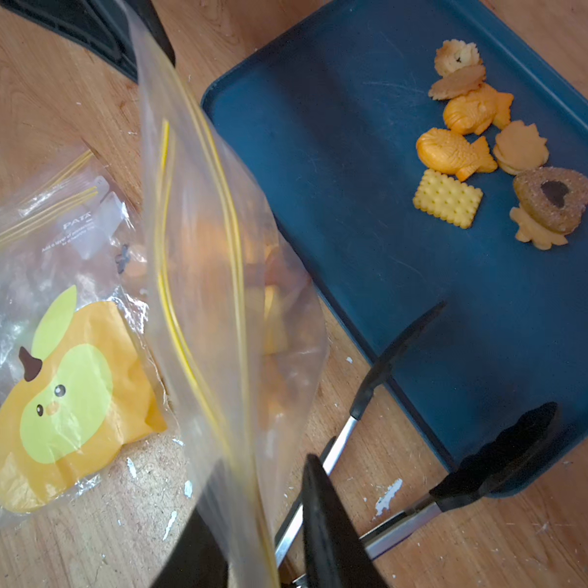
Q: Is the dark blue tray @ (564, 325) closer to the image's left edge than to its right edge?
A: No
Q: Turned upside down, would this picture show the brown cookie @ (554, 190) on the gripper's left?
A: Yes
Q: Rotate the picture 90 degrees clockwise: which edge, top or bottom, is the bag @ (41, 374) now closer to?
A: Top
